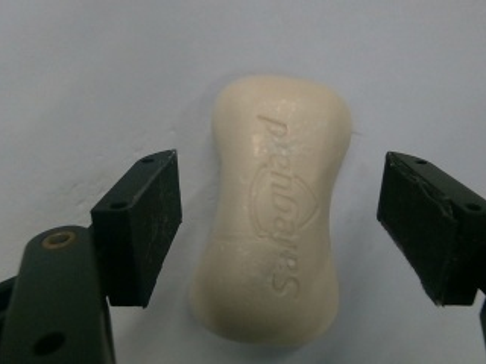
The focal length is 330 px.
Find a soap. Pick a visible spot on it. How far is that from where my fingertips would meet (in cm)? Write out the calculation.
Where the fingertips would meet: pixel (274, 167), depth ≈ 10.8 cm
Soap: pixel (265, 282), depth ≈ 10.3 cm
Ahead = object depth - fingertip depth = 10.3 - 10.8 = -0.5 cm
Right of the fingertips ≈ -0.3 cm
Down from the fingertips ≈ 3.6 cm
Total distance = √(ahead² + right² + down²) = √((-0.5)² + (-0.3)² + 3.6²) = 3.6 cm
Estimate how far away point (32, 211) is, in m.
0.129
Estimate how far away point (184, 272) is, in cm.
13.1
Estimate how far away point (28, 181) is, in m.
0.131
